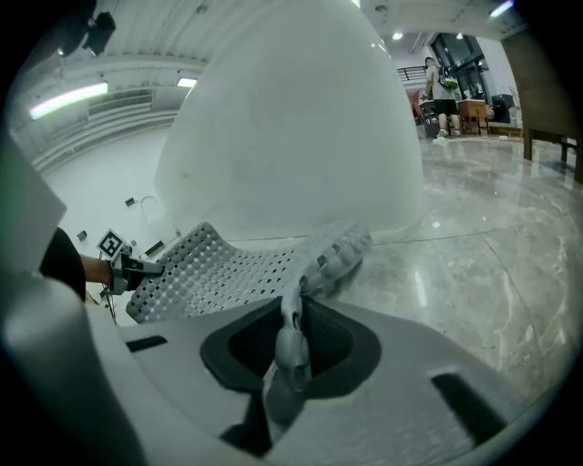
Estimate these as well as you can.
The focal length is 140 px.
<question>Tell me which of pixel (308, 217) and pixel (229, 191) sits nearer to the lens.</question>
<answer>pixel (308, 217)</answer>
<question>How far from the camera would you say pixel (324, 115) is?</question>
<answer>approx. 0.214 m</answer>
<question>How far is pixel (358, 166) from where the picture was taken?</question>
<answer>approx. 0.243 m</answer>
